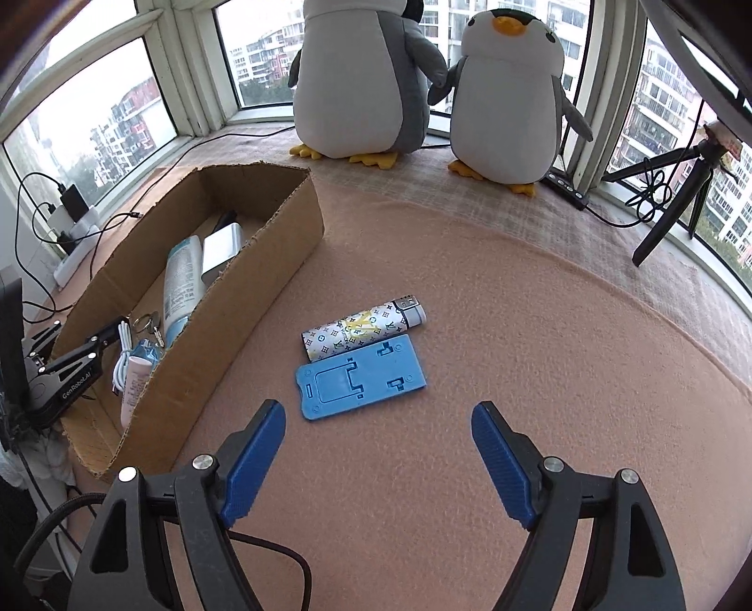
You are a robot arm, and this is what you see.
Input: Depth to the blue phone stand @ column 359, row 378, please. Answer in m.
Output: 0.176 meters.
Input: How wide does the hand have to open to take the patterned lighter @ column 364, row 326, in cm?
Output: 2.3 centimeters.
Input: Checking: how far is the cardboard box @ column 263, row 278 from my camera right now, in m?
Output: 0.184 meters.
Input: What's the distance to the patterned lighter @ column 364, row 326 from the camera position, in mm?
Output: 188 millimeters.
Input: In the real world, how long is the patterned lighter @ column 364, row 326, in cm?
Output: 8.2 centimeters.
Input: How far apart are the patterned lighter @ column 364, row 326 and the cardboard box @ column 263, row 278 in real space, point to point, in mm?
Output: 76 millimeters.
